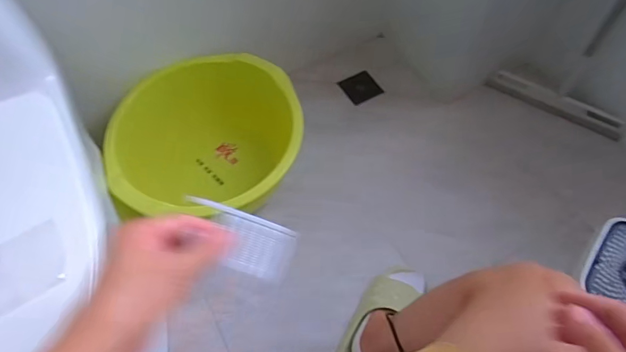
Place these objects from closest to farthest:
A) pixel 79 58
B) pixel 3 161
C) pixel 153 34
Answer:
pixel 3 161 → pixel 79 58 → pixel 153 34

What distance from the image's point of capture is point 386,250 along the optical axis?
2.960ft

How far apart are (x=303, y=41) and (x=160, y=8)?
1.208ft

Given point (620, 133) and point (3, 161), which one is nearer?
point (3, 161)

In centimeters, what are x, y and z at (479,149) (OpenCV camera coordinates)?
(40.4, -6.5, 95.0)

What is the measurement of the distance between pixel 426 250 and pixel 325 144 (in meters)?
0.37

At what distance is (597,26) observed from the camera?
0.87m

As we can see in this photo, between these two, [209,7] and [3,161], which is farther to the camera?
[209,7]

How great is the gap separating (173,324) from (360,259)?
1.392 ft

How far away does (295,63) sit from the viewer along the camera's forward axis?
109.7cm

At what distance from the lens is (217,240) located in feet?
0.96

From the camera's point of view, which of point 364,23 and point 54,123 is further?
point 364,23

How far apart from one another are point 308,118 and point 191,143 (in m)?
0.31

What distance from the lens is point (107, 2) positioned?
84.3 centimetres

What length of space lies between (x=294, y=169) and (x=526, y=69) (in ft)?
2.40

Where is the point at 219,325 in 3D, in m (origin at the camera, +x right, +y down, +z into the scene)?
(-0.189, 0.300, 0.785)

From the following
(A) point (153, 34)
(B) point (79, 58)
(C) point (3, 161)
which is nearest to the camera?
(C) point (3, 161)

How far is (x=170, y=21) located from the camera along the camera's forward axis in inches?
37.43

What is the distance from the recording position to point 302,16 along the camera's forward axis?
3.457 feet

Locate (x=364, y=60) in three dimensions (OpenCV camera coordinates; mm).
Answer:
(139, -310, 1051)

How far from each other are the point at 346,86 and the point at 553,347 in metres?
0.88

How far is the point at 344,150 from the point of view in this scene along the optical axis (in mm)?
1017

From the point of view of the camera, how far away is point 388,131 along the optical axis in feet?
3.29
